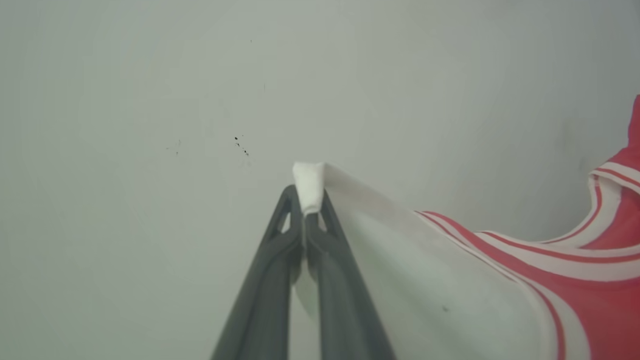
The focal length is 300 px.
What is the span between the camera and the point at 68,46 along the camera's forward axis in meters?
0.392

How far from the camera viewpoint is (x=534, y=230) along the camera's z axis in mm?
633

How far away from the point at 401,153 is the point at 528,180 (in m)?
0.306

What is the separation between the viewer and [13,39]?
0.369 m

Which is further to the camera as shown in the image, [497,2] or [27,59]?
[497,2]

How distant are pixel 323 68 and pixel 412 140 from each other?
0.671 feet

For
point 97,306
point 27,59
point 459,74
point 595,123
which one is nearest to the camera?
point 27,59

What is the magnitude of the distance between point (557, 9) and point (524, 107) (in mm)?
238

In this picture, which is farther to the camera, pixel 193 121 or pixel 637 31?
pixel 637 31

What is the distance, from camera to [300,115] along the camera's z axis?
0.486 meters

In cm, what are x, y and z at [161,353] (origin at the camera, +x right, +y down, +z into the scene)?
(-25.7, 28.1, 47.3)

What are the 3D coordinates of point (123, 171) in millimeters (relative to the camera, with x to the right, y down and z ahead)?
(-294, -12, 431)

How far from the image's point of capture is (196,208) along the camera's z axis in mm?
463

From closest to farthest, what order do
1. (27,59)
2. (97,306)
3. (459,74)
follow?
(27,59) < (97,306) < (459,74)

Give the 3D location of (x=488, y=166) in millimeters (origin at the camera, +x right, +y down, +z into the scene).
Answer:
(334, -26, 590)

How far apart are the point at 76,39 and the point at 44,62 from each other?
54mm

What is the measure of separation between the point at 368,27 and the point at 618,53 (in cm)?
61.5

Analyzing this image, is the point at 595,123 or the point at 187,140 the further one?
the point at 595,123

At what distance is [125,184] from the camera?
0.434 metres

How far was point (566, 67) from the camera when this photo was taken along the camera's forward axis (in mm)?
614

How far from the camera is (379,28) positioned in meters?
0.504

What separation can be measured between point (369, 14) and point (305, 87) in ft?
0.559

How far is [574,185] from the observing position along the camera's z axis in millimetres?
651
